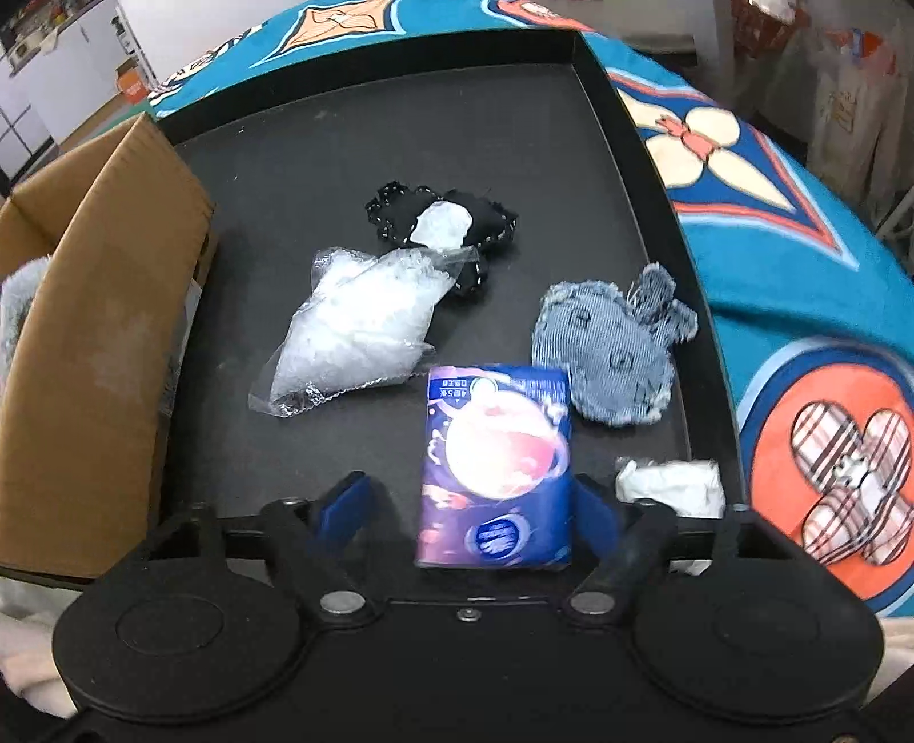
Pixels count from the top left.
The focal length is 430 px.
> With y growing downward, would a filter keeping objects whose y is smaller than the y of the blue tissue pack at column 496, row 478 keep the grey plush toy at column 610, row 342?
yes
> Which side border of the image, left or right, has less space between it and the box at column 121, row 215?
left
